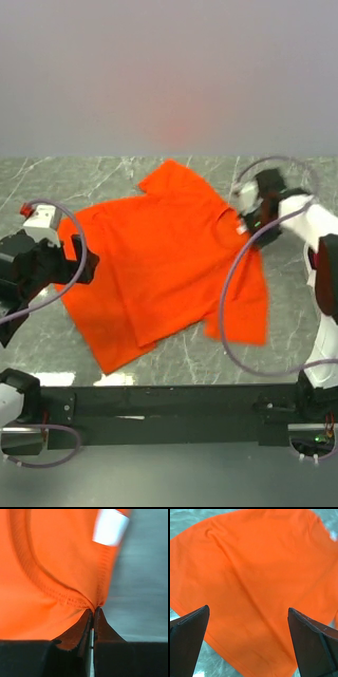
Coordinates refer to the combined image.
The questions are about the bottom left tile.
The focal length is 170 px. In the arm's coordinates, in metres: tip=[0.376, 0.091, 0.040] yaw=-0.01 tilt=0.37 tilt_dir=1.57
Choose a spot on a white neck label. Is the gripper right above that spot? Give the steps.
White neck label: pixel (109, 526)
Going straight down, the gripper lands at: (95, 599)
Error right in the picture: about 0.012 m
Error up in the picture: about 0.069 m
Picture right, in the arm's axes = (cos(yaw), sin(yaw)) = (cos(-0.01), sin(-0.01)) = (1.000, -0.010)
Picture up, in the arm's axes = (-sin(yaw), cos(yaw)) = (0.010, 1.000)
Move = error right * picture right + error up * picture up = 0.012 * (1.000, -0.010) + 0.069 * (0.010, 1.000) = (0.013, 0.069) m
New position = tip + move = (0.376, 0.091) + (0.013, 0.069) = (0.389, 0.160) m
Distance to move = sqrt(0.013^2 + 0.069^2) = 0.070 m
Lined up (within 0.02 m)? 0.070 >= 0.02, so no
